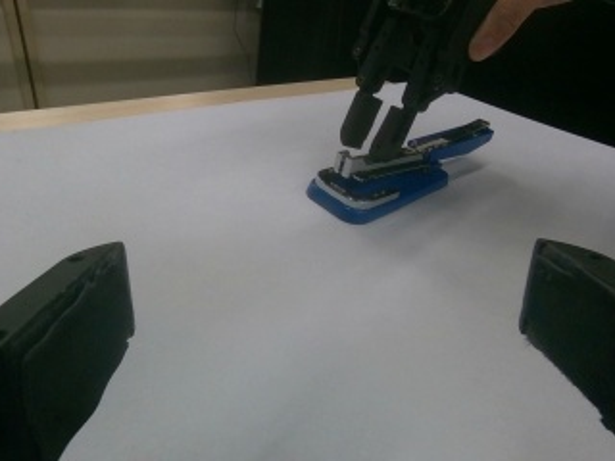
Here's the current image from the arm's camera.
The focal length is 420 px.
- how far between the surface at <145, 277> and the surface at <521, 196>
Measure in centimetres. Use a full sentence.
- From the surface at <145, 277> to the surface at <521, 196> it is 33 centimeters.
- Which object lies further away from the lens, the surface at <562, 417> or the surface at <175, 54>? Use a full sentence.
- Between the surface at <175, 54> and the surface at <562, 417>, the one that lies farther from the camera is the surface at <175, 54>.
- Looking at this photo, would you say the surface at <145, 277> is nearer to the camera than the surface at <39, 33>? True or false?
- True
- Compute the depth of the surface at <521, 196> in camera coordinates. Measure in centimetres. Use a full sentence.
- Relative to the camera, the surface at <521, 196> sits at a depth of 39 centimeters.
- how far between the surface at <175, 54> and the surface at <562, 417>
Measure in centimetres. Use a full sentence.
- Going straight from the surface at <175, 54> to the surface at <562, 417> covers 162 centimeters.
